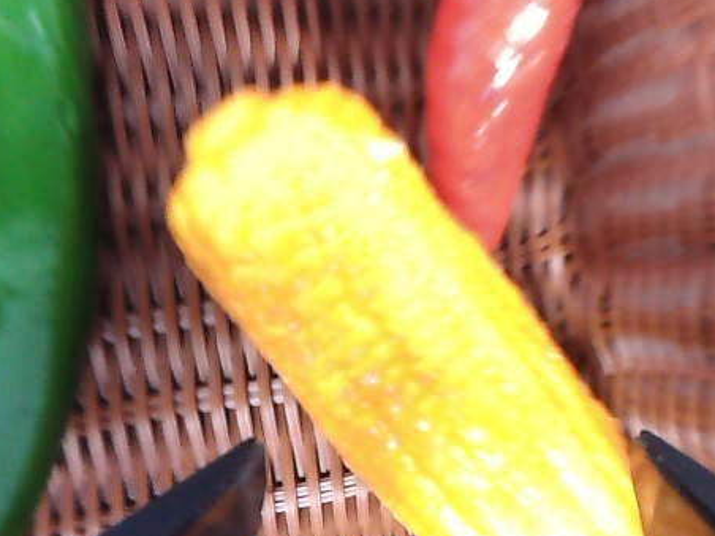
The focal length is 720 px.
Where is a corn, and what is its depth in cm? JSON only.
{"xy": [407, 424], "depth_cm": 12.7}
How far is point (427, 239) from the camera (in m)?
0.125
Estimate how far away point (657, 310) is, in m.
0.158
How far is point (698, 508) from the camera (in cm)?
9.4
